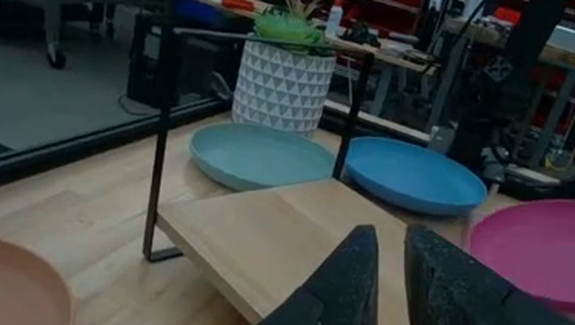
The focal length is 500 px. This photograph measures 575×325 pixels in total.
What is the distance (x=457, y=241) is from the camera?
0.56m

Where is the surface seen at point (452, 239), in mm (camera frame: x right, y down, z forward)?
(192, 89, 558)

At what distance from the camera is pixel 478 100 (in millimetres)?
698

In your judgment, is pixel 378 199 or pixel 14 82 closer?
pixel 378 199

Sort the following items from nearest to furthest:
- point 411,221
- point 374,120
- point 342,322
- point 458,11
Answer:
point 342,322 → point 411,221 → point 374,120 → point 458,11

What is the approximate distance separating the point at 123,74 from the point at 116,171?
3578 millimetres

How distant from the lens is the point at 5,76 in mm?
3300

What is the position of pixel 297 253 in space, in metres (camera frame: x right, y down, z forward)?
(0.009, 0.068, 0.376)

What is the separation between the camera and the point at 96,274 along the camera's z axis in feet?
1.23

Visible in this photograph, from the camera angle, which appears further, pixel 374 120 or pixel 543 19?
pixel 374 120

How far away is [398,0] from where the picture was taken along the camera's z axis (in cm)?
392.7

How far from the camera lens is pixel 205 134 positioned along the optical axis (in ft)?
2.06

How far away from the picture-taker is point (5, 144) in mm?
2467

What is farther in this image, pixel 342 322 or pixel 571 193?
pixel 571 193

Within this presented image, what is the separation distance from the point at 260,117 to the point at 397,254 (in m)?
0.37

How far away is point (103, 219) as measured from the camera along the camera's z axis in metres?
0.44

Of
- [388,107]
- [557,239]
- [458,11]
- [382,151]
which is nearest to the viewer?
[557,239]

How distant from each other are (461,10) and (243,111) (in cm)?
249.1

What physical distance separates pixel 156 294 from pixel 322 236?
0.13 metres

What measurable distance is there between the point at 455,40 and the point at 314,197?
8.844 feet

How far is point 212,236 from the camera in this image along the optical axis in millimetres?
372

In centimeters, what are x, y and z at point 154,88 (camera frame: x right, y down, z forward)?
(-85.0, -48.0, 337.6)

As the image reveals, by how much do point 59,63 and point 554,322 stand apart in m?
4.05
